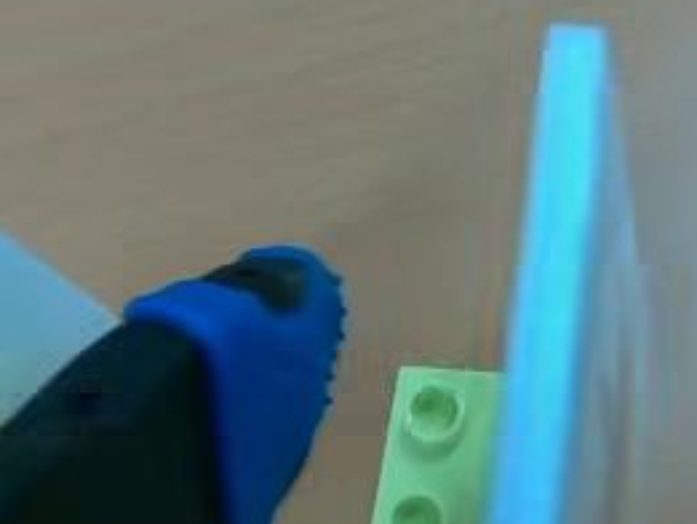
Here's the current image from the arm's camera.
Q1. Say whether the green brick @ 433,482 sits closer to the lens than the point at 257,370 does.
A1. No

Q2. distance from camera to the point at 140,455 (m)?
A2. It's 0.100 meters away.

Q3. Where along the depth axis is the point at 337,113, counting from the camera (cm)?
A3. It's roughly 19.6 centimeters from the lens.

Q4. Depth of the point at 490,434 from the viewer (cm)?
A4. The point at 490,434 sits about 16.0 centimeters away.

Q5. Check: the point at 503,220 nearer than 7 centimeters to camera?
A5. No

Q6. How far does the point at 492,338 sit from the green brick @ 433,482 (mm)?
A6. Estimated: 27 millimeters.

